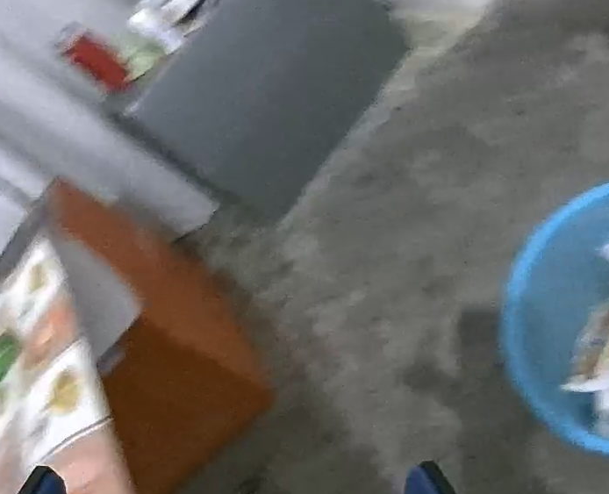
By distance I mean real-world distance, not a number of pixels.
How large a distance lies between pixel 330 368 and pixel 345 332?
0.183 feet

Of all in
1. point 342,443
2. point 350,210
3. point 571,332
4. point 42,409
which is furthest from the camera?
point 350,210

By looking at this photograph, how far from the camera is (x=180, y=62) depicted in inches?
33.47

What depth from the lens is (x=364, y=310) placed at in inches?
30.66

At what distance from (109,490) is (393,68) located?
3.262 feet

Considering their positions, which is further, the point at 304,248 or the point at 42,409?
the point at 304,248

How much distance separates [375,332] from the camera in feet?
2.452

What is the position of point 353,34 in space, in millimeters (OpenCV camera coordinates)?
(102, -414, 994)

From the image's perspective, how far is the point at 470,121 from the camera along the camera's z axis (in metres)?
0.854

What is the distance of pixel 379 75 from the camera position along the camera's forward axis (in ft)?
3.458

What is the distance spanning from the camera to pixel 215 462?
781 mm

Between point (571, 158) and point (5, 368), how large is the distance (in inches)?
28.56

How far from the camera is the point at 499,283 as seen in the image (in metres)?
0.662

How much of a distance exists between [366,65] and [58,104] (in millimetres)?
626

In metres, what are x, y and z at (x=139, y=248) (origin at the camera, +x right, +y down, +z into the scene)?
(-0.274, -0.001, 0.877)

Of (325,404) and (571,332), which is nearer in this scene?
(571,332)

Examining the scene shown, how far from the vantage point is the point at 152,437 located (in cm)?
70.2
